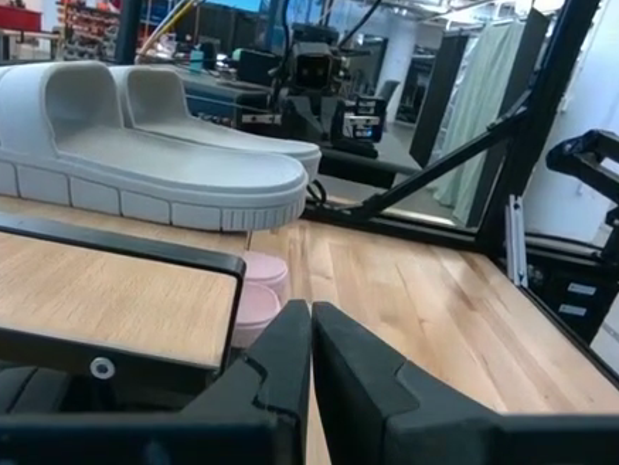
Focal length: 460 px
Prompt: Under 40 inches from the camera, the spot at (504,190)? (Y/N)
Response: Y

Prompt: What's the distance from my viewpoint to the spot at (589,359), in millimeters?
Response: around 408 millimeters

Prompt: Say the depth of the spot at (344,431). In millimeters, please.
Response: around 76 millimeters

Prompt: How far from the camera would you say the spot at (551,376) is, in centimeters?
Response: around 37.0 centimeters

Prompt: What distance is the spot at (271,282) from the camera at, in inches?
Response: around 15.0 inches

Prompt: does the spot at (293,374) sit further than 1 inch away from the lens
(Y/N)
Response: Y

